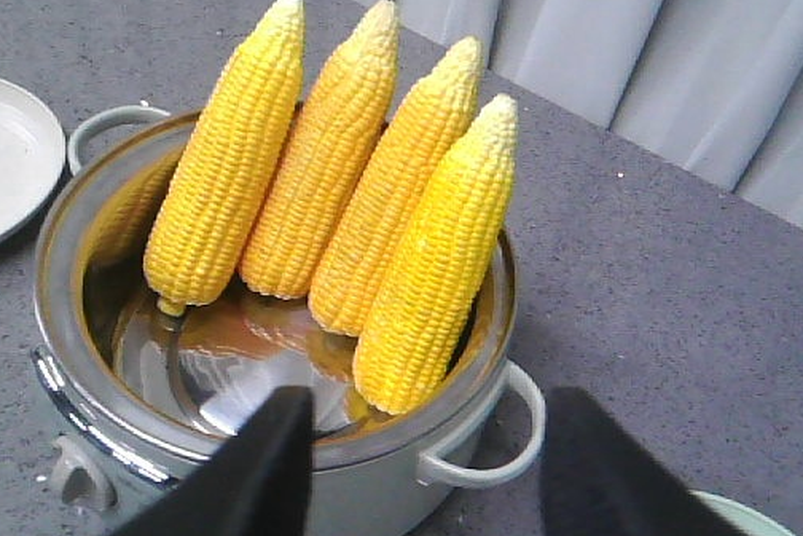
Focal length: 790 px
**Is a 200 mm forward movement of the gripper going to overshoot the corn with the fingertips? Answer in JSON.**
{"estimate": false}

**What direction should the gripper shift laterally to get closer to the pot near (x=386, y=468)? Answer in JSON.**
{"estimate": "left"}

**For the corn to reach the pot near (x=386, y=468), which vertical direction in the image does it need to move? Answer in JSON.**
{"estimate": "down"}

